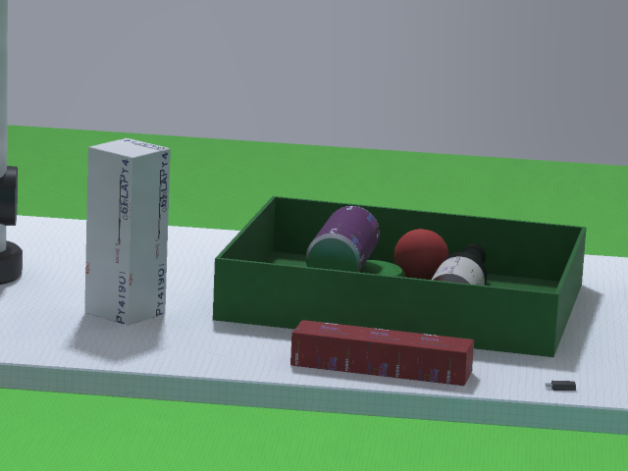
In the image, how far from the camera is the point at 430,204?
707.2cm

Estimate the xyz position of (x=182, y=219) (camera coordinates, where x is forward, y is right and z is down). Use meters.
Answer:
(6.801, -0.361, -0.044)

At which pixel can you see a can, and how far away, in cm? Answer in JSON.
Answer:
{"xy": [344, 240], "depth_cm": 290.0}

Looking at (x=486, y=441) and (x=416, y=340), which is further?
(x=486, y=441)

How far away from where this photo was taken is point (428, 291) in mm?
2833

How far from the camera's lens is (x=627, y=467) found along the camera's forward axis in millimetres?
5120

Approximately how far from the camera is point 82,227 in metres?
3.254

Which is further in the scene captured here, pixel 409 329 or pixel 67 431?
pixel 67 431

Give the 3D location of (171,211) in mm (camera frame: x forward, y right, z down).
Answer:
(6874, -395, -67)

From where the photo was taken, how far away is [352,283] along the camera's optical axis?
284.9 cm

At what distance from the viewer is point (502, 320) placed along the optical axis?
2823 millimetres

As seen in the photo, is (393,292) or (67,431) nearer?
(393,292)

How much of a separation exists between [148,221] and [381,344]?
1.066 feet

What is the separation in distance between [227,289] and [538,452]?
2.397 metres

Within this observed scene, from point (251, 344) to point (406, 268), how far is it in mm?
281

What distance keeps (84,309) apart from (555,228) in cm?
60.6

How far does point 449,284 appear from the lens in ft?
9.268

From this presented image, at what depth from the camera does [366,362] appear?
2.730m
